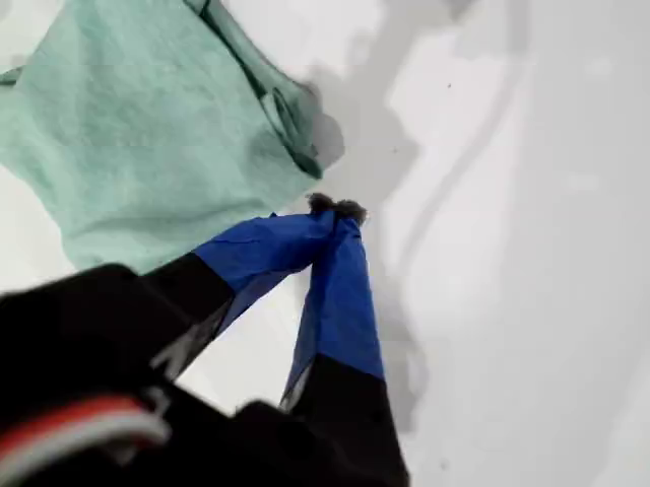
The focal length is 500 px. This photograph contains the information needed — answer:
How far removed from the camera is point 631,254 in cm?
23.9

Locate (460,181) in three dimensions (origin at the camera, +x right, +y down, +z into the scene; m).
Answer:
(0.069, -0.031, 0.249)

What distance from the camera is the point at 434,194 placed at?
257 millimetres

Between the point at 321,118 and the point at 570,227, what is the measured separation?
13.4cm

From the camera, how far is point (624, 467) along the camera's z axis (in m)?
0.28

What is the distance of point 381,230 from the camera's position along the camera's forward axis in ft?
0.91

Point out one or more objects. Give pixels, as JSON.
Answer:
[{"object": "cloth", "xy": [133, 133]}]

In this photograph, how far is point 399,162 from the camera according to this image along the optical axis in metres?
0.26

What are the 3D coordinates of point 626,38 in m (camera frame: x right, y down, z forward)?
(0.127, -0.086, 0.209)

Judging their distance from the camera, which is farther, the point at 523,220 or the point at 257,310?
the point at 257,310

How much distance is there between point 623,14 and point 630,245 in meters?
0.10

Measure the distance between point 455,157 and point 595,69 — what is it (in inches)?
2.68

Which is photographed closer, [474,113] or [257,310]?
[474,113]

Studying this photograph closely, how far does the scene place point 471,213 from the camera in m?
0.25

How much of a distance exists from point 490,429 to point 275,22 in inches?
10.08

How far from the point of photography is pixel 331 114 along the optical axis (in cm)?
25.6

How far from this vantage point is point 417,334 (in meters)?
0.29
